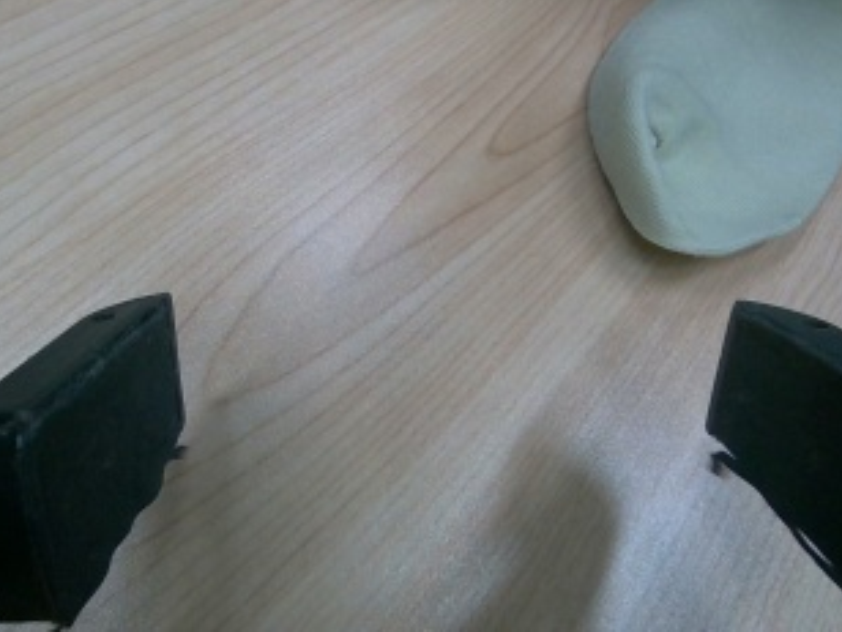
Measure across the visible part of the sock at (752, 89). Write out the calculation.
True span ≈ 7.0 cm
Endpoints: (648, 7), (841, 159)
Span in pixels = √((841 − 648)² + (159 − 7)²) = 246 px
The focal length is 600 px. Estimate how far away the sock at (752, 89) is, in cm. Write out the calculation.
Distance from the camera = focal length × true span ÷ span in pixels = 600 × 7.0 ÷ 246 = 17.1 cm
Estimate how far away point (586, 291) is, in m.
0.131
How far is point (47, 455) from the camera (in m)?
0.059
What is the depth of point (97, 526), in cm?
6.8
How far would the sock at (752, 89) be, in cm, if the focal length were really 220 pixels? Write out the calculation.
Distance from the camera = focal length × true span ÷ span in pixels = 220 × 7.0 ÷ 246 = 6.3 cm
